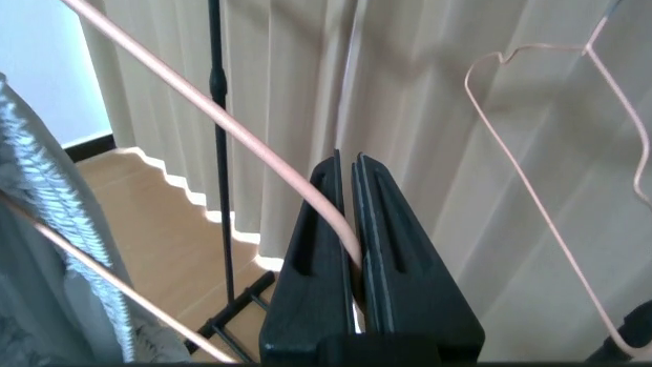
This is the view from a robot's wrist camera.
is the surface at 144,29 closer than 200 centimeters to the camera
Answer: Yes.
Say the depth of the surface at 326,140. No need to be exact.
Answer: 81 centimeters.
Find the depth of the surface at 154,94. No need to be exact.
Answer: 124 centimeters.
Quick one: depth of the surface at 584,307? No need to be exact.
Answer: 64 centimeters.
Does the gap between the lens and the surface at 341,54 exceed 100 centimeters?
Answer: No.
